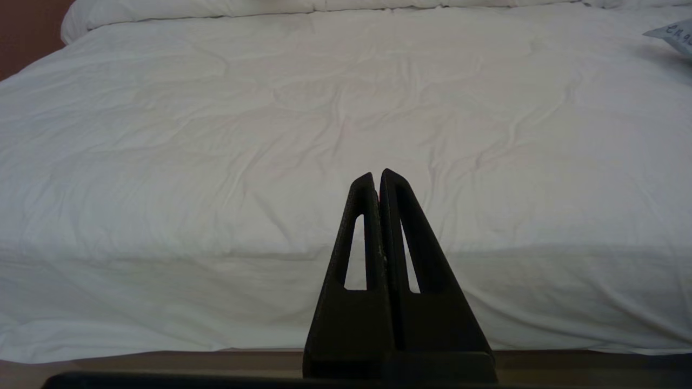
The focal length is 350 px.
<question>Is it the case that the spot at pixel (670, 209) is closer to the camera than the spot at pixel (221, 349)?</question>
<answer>Yes.</answer>
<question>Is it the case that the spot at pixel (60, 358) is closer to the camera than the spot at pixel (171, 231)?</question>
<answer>No.</answer>
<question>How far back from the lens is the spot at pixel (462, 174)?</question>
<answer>52.2 cm.</answer>
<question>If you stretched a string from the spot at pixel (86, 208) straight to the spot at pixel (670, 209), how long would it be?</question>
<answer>81.8 cm.</answer>
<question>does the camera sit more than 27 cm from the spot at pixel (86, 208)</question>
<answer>Yes.</answer>
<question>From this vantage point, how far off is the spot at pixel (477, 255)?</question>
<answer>45.7 cm.</answer>
